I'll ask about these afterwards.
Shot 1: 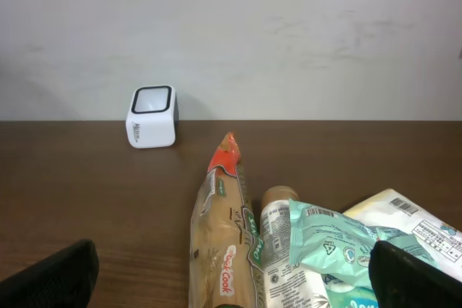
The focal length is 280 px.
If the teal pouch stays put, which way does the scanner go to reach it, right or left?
Right.

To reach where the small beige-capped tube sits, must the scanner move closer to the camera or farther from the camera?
Closer.

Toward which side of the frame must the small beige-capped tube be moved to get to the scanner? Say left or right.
Left.

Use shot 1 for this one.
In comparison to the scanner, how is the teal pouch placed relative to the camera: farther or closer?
Closer.

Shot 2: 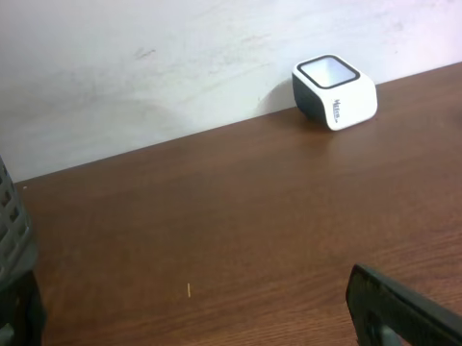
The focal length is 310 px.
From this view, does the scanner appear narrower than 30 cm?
Yes.

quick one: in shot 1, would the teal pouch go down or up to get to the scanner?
Up.

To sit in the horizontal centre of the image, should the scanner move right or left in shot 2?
Left.

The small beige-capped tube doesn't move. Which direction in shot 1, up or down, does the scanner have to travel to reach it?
Down.

